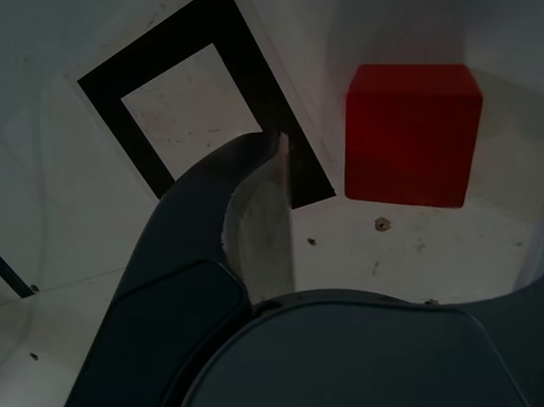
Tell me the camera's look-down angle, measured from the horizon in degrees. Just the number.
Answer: 53
